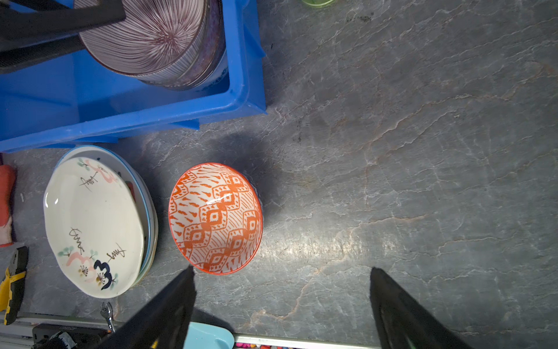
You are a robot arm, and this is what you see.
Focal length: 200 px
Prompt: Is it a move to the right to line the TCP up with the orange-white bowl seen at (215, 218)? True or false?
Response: False

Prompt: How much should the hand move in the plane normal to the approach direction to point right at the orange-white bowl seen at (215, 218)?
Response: 3.4 in left, 3.4 in down

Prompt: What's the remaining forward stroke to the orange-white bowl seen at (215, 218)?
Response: 5.7 in

